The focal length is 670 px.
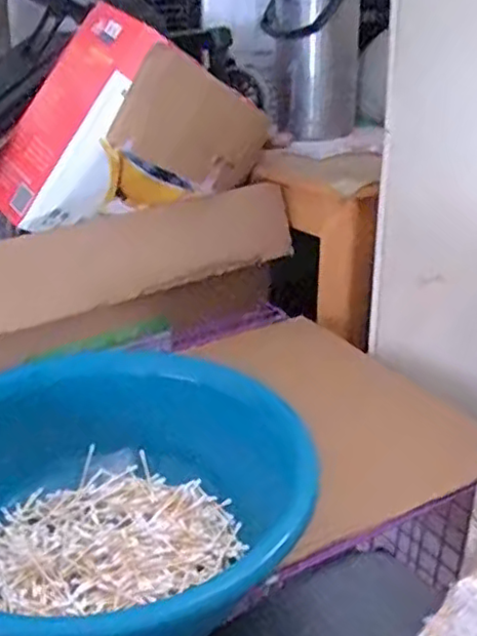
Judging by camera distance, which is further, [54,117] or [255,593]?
[54,117]

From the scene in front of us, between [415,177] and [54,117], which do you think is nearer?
[415,177]

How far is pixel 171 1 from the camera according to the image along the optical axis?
139.6 cm

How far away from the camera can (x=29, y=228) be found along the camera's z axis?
98.9 centimetres

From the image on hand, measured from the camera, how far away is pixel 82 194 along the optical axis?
101.3cm

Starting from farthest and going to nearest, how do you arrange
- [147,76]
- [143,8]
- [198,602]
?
1. [143,8]
2. [147,76]
3. [198,602]

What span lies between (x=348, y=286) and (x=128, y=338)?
41.3cm

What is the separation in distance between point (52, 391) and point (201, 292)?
47.0 cm

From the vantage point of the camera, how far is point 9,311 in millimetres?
1043

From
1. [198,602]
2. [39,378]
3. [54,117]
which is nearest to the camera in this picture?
[198,602]

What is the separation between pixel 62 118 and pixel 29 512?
2.032ft

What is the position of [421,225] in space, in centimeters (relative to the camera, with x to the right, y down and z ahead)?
(24.8, -12.6, 96.0)

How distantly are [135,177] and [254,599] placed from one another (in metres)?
0.665

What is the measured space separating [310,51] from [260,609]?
3.464 ft

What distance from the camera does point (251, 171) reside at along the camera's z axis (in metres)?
1.247

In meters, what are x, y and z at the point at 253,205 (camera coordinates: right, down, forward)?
(0.025, -0.206, 1.264)

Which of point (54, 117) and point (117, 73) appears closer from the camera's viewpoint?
point (117, 73)

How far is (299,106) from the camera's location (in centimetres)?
138.9

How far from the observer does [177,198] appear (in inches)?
44.48

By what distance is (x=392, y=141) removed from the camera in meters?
0.943

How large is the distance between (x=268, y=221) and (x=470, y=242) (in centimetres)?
46.3

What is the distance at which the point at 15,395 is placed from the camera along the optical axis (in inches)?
28.07

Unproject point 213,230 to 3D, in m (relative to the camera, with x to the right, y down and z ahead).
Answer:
(-0.048, -0.160, 1.248)
